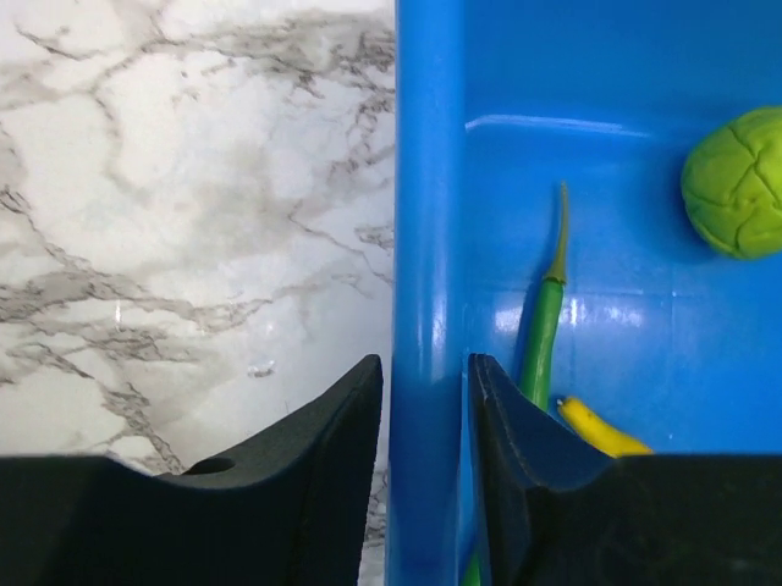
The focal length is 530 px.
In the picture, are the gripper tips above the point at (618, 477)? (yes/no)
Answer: yes
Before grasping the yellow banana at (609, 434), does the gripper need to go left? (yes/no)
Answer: no
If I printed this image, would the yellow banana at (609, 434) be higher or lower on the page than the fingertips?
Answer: lower
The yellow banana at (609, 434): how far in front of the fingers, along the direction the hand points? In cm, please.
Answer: 2.9
